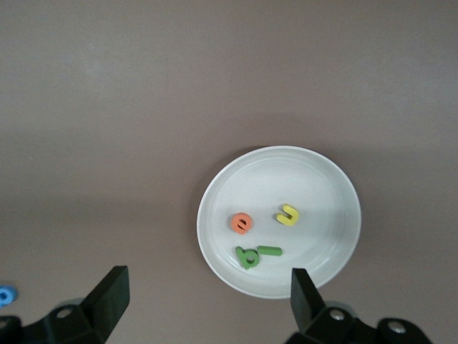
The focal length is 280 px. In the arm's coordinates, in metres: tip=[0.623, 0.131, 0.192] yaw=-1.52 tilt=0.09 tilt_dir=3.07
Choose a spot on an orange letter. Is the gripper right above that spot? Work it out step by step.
Orange letter: at (242, 223)
Where the gripper would land: (221, 192)
Error right in the picture ≈ 0.024 m
Error up in the picture ≈ -0.041 m
Picture right, in the arm's axes = (cos(yaw), sin(yaw)) = (cos(-1.52), sin(-1.52)) = (0.051, -0.999)
Picture up, in the arm's axes = (-sin(yaw), cos(yaw)) = (0.999, 0.051)
Move = error right × picture right + error up × picture up = 0.024 × (0.051, -0.999) + (-0.041) × (0.999, 0.051) = (-0.040, -0.026) m
Target = tip + move = (0.623, 0.131) + (-0.040, -0.026) = (0.583, 0.105) m
Distance to move = √((-0.040)² + (-0.026)²) = 0.048 m
Lined up (within 0.02 m)? 0.048 ≥ 0.02, so no
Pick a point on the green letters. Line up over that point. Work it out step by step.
Green letters: at (255, 256)
Where the gripper would land: (221, 192)
Error right in the picture ≈ 0.041 m
Error up in the picture ≈ -0.087 m
Picture right, in the arm's axes = (cos(yaw), sin(yaw)) = (cos(-1.52), sin(-1.52)) = (0.051, -0.999)
Picture up, in the arm's axes = (-sin(yaw), cos(yaw)) = (0.999, 0.051)
Move = error right × picture right + error up × picture up = 0.041 × (0.051, -0.999) + (-0.087) × (0.999, 0.051) = (-0.085, -0.045) m
Target = tip + move = (0.623, 0.131) + (-0.085, -0.045) = (0.538, 0.086) m
Distance to move = √((-0.085)² + (-0.045)²) = 0.096 m
Lined up to begin with (within 0.02 m)? 0.096 ≥ 0.02, so no
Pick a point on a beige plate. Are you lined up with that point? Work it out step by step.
Beige plate: at (328, 214)
Where the gripper would land: (221, 192)
Error right in the picture ≈ 0.133 m
Error up in the picture ≈ -0.032 m
Picture right, in the arm's axes = (cos(yaw), sin(yaw)) = (cos(-1.52), sin(-1.52)) = (0.051, -0.999)
Picture up, in the arm's axes = (-sin(yaw), cos(yaw)) = (0.999, 0.051)
Move = error right × picture right + error up × picture up = 0.133 × (0.051, -0.999) + (-0.032) × (0.999, 0.051) = (-0.025, -0.134) m
Target = tip + move = (0.623, 0.131) + (-0.025, -0.134) = (0.598, -0.003) m
Distance to move = √((-0.025)² + (-0.134)²) = 0.136 m
Lined up (within 0.02 m)? 0.136 ≥ 0.02, so no
